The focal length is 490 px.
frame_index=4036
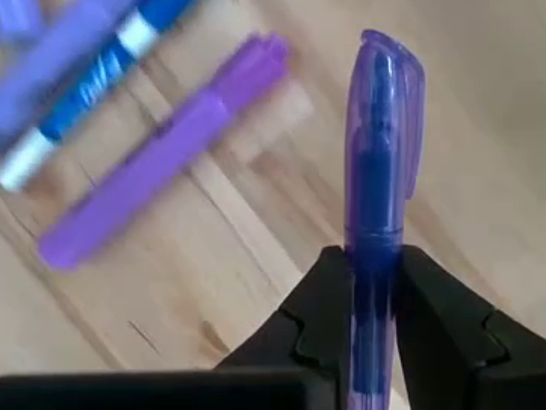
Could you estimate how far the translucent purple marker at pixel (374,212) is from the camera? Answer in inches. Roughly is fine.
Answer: 4 inches.
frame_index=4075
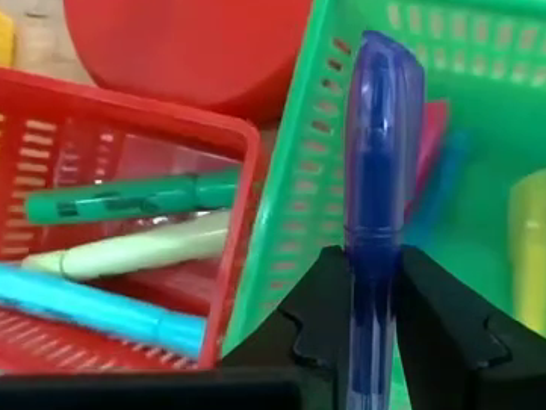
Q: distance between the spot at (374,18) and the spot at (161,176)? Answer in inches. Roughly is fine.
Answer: 5 inches.
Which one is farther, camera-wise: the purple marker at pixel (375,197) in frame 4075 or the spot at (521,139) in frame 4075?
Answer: The spot at (521,139) in frame 4075.
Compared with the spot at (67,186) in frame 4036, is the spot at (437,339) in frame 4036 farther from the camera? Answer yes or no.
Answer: No.
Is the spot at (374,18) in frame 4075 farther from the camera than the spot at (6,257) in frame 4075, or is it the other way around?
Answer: The spot at (6,257) in frame 4075.
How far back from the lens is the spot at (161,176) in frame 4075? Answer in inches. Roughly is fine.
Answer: 9 inches.
